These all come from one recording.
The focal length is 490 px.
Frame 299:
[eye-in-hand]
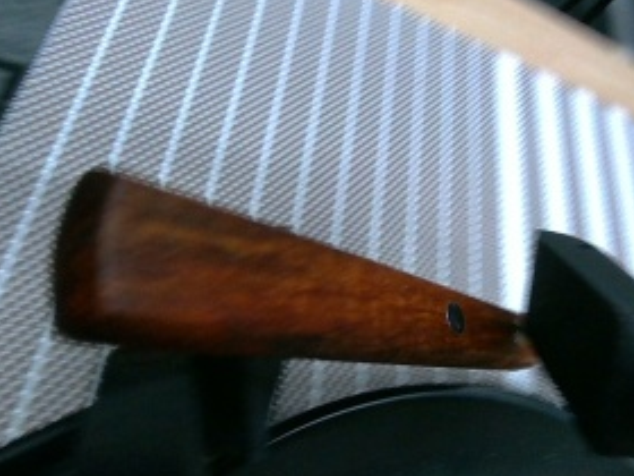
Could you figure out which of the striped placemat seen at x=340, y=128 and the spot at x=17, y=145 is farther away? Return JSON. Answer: {"estimate": "striped placemat seen at x=340, y=128"}
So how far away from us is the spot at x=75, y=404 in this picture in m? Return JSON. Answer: {"estimate_m": 0.113}
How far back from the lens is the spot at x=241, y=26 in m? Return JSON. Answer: {"estimate_m": 0.171}
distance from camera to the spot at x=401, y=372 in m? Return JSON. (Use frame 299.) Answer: {"estimate_m": 0.134}
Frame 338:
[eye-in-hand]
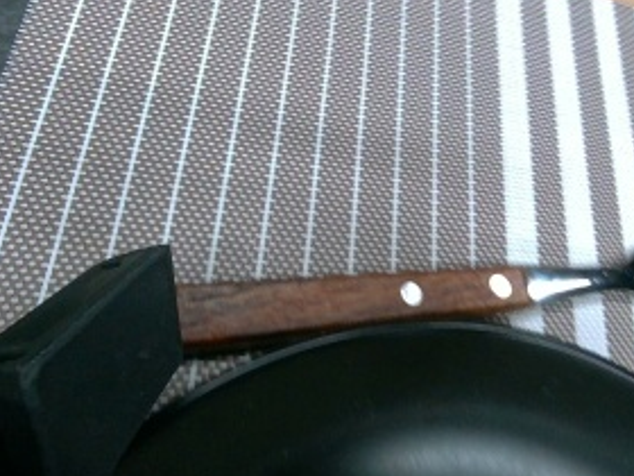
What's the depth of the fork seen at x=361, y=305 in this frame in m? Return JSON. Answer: {"estimate_m": 0.129}
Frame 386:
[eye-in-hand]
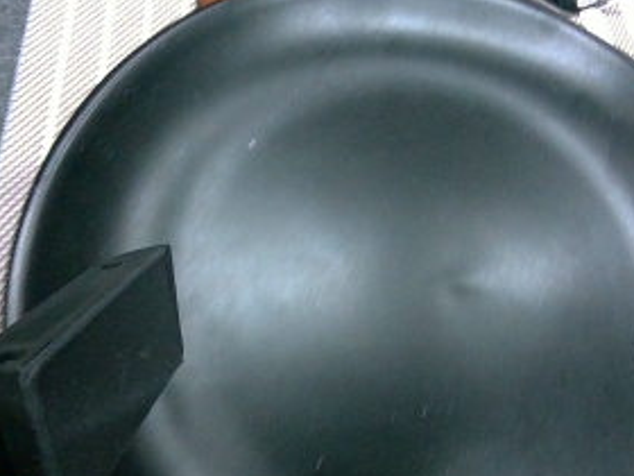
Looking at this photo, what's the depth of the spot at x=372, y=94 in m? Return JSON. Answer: {"estimate_m": 0.170}
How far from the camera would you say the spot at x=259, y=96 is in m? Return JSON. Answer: {"estimate_m": 0.164}
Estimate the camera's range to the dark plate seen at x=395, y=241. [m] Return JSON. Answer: {"estimate_m": 0.149}
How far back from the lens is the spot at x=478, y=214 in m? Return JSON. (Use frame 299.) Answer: {"estimate_m": 0.174}
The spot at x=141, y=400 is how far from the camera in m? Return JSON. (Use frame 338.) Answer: {"estimate_m": 0.080}
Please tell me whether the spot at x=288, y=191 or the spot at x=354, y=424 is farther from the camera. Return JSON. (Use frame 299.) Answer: {"estimate": "spot at x=288, y=191"}
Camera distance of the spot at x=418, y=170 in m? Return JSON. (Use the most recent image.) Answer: {"estimate_m": 0.160}
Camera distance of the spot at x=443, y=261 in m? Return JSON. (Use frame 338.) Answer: {"estimate_m": 0.148}
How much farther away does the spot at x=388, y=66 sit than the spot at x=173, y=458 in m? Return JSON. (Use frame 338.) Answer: {"estimate_m": 0.084}
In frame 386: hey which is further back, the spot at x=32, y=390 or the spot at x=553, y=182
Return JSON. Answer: {"estimate": "spot at x=553, y=182"}
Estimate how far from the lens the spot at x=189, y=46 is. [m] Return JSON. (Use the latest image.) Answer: {"estimate_m": 0.155}
